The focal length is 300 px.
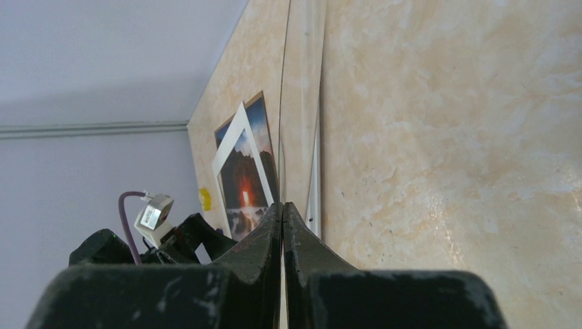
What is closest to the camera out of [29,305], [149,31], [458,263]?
[458,263]

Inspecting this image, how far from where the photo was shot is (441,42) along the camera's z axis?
0.850 feet

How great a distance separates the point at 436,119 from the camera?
271 millimetres

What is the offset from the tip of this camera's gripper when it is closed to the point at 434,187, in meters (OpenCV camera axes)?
(0.139, -0.001, 0.131)

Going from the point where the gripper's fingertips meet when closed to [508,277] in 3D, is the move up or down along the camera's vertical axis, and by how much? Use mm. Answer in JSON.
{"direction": "down", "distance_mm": 68}

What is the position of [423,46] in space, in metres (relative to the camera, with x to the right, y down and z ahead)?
(0.123, -0.111, 0.273)

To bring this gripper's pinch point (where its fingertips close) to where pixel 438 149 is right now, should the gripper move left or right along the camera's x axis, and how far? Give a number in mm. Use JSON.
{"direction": "right", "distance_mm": 140}

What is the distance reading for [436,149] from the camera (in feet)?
0.90

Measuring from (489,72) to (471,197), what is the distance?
102 mm

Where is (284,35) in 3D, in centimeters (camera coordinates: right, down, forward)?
(-1.1, -20.7, 46.9)

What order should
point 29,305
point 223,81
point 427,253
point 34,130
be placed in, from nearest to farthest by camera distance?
point 427,253 < point 223,81 < point 29,305 < point 34,130

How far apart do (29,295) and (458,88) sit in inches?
42.68

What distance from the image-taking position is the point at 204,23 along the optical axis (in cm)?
63.2

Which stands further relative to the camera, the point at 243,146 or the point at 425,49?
the point at 243,146

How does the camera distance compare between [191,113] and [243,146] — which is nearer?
[243,146]

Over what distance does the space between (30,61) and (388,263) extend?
798 millimetres

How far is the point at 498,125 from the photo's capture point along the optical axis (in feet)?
0.75

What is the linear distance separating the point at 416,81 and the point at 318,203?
20.6cm

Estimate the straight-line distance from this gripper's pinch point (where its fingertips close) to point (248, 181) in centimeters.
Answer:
50.1

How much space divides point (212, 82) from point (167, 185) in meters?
0.44

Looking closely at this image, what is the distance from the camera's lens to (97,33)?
0.59 meters

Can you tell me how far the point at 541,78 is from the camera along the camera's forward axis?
203mm

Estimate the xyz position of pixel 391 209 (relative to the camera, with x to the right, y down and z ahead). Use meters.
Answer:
(0.110, 0.047, 0.326)

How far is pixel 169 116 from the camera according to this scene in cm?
102.4

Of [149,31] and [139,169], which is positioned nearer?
[149,31]

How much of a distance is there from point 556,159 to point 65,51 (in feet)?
2.68

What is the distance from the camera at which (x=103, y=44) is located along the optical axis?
0.62 meters
